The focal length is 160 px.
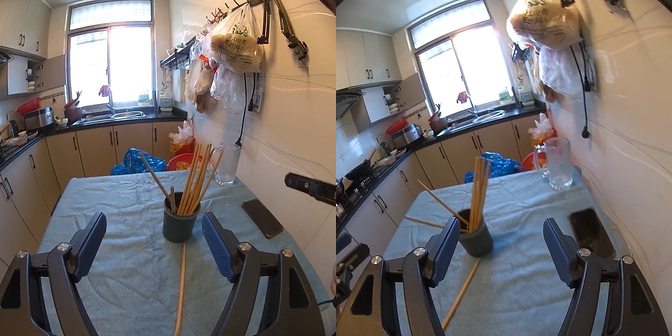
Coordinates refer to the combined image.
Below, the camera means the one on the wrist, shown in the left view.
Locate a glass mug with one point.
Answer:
(227, 165)

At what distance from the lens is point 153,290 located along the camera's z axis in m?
0.242

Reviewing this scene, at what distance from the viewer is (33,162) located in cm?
98.4

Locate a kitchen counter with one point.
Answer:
(0, 165)

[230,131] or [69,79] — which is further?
[69,79]

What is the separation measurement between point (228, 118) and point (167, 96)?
3.610 feet

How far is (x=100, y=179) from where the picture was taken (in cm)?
59.6

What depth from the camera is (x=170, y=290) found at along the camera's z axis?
9.59 inches

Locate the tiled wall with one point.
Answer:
(298, 129)

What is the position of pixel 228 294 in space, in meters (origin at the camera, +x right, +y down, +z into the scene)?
(0.128, 0.251, 0.227)

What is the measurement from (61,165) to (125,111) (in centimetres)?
93.7

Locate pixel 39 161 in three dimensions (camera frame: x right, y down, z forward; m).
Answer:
(-1.148, -0.069, 1.082)

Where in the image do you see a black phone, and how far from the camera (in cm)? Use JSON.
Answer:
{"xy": [262, 218], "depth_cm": 41.2}

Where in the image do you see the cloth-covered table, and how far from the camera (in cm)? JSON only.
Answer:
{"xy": [117, 201], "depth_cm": 48.3}

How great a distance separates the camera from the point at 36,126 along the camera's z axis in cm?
110.2

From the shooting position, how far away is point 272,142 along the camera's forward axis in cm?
56.5

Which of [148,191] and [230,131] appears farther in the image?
[230,131]

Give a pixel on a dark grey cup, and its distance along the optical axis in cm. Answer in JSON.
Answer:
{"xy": [179, 225], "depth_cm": 32.4}

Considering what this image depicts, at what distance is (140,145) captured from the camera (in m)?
1.509

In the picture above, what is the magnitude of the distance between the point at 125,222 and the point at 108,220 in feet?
0.163

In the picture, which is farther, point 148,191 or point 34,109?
point 34,109

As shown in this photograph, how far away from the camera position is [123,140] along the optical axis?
1.447 m

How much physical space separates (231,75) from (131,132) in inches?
41.00
